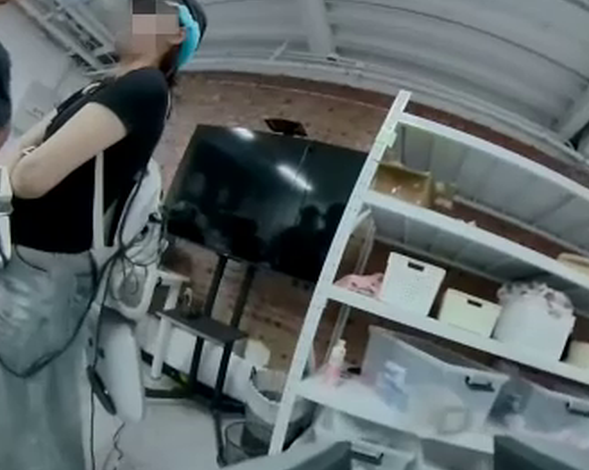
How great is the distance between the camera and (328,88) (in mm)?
2116

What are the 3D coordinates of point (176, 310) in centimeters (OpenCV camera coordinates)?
(-67.6, 38.2, 156.5)

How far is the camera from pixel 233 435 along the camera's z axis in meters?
1.26

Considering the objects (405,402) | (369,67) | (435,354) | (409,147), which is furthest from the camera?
(369,67)

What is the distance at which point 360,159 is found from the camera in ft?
4.34

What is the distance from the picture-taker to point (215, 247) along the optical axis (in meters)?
1.53

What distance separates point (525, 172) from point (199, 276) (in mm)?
2058

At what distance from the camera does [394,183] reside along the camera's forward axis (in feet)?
3.59

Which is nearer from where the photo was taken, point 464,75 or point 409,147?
point 409,147

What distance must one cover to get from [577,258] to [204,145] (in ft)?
6.76

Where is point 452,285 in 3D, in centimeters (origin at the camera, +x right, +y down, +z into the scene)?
(91.8, 27.1, 140.8)

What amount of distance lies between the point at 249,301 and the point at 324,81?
1704 mm

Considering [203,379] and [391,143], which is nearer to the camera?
[391,143]

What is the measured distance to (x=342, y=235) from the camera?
109.5cm

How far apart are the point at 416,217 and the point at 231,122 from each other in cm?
179.6

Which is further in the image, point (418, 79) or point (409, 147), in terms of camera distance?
point (418, 79)

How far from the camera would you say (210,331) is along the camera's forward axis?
1.37 meters

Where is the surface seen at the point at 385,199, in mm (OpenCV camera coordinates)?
(348, -153, 1062)

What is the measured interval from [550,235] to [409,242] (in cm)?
96.4

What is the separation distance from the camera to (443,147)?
1.18 metres

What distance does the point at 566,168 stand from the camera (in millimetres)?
1331

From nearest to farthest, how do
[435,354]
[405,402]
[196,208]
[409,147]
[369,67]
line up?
[405,402] < [435,354] < [409,147] < [196,208] < [369,67]

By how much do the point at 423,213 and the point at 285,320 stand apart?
1.11 meters
